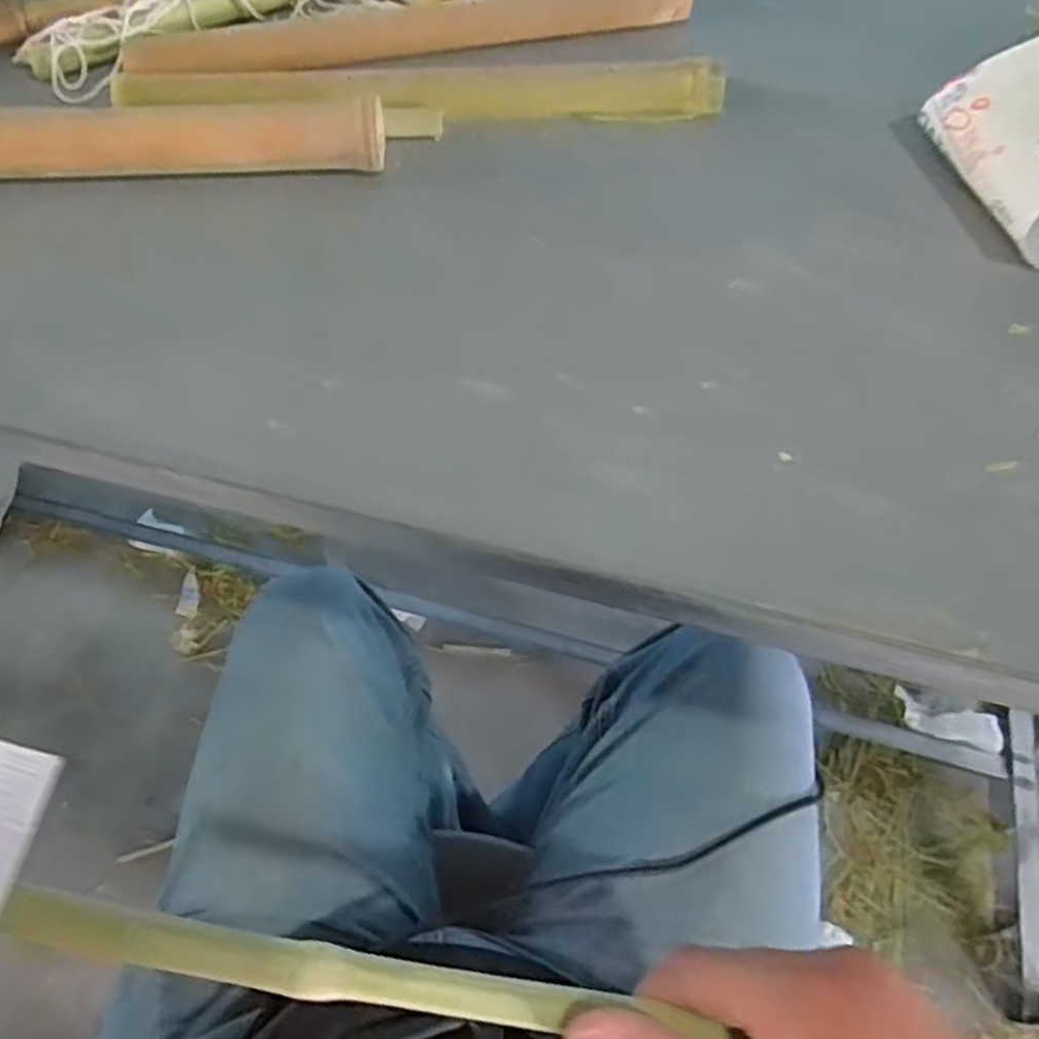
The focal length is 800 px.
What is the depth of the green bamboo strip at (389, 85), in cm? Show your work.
Edge pixels: (113, 104), (725, 89)
Physical size ≈ 34.5 cm
Size in pixels = √((725 − 113)² + (104 − 89)²) = 612 px
Depth = focal length × physical size / size in pixels = 800 × 34.5 / 612 = 45.1 cm
